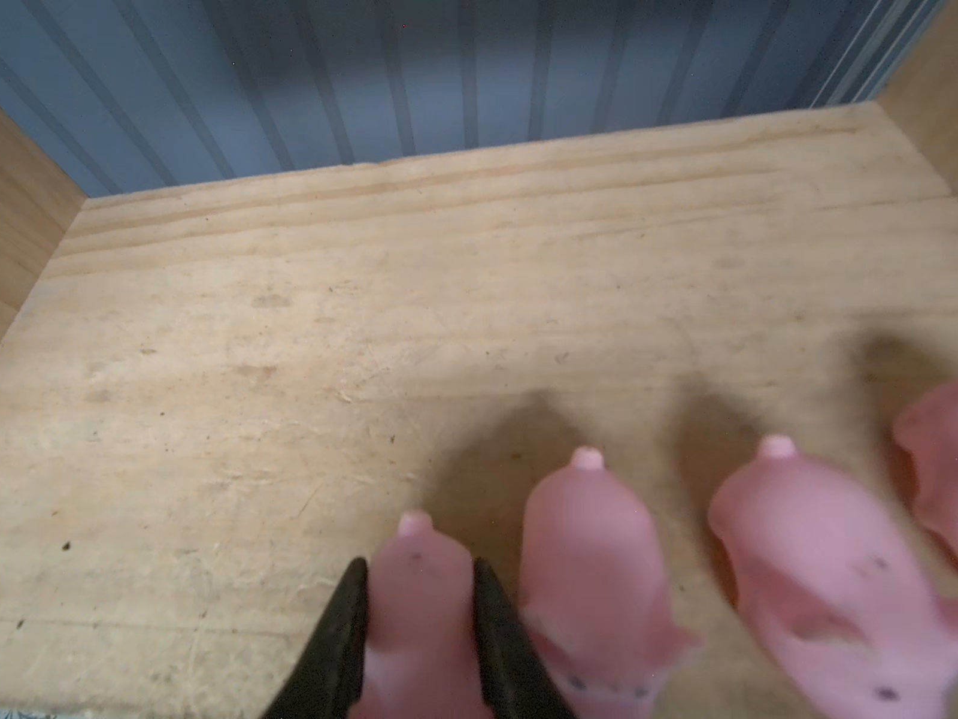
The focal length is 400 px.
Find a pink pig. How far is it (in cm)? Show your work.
Location: (843, 607)
Endpoints: (780, 664), (893, 526)
Apparent size = √((893 - 780)² + (664 - 526)²) = 178 px
True size ≈ 3.3 cm
Distance from the camera = focal length × true size / apparent size = 400 × 3.3 / 178 = 7.4 cm
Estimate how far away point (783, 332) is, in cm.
12.4
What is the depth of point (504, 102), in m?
0.335
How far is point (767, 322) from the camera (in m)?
0.126
